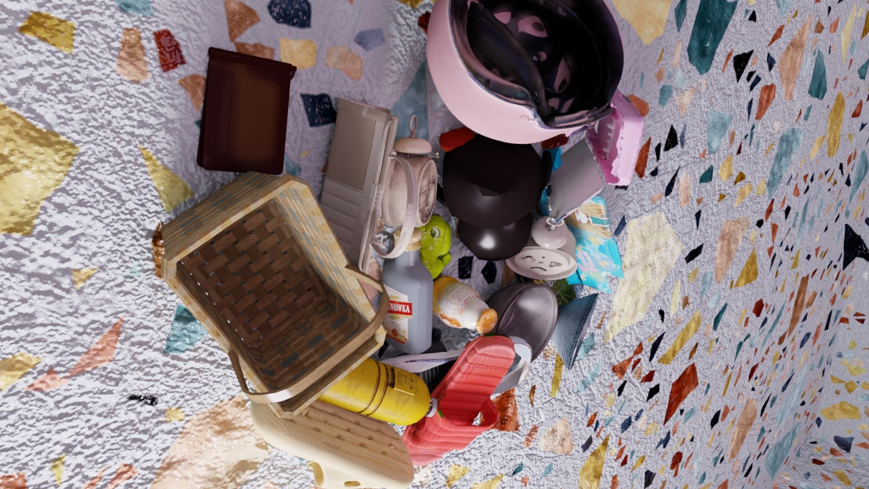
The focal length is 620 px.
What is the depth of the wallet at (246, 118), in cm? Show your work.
Edge pixels: (252, 55), (239, 172)
True size across the view: about 11.8 cm
Apparent size = sqrt((252 - 239)^2 + (172 - 55)^2) = 118 px
Distance = focal length * true size / apparent size = 620 * 11.8 / 118 = 62.0 cm
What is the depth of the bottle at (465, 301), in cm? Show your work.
Edge pixels: (432, 290), (496, 322)
True size across the view: about 9.9 cm
Apparent size = sqrt((496 - 432)^2 + (322 - 290)^2) = 72 px
Distance = focal length * true size / apparent size = 620 * 9.9 / 72 = 85.2 cm
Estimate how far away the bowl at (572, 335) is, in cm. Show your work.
Edge pixels: (595, 293), (568, 369)
True size across the view: about 13.4 cm
Apparent size = sqrt((595 - 568)^2 + (369 - 293)^2) = 81 px
Distance = focal length * true size / apparent size = 620 * 13.4 / 81 = 102.6 cm
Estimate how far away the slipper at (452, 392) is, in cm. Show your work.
Edge pixels: (509, 337), (416, 465)
True size across the view: about 21.9 cm
Apparent size = sqrt((509 - 416)^2 + (465 - 337)^2) = 158 px
Distance = focal length * true size / apparent size = 620 * 21.9 / 158 = 85.9 cm
